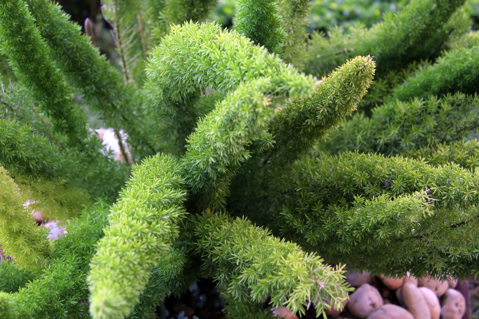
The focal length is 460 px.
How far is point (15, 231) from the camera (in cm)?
40.1
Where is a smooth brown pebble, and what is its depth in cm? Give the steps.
Location: (434, 285)
Edges: (419, 279), (447, 289)
Size in pixels = √((447 − 419)² + (289 − 279)²) = 30 px
Real size ≈ 4.0 cm
Distance from the camera = focal length × real size / size in pixels = 460 × 4.0 / 30 = 61.3 cm
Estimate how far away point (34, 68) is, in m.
0.447
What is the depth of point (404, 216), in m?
0.379
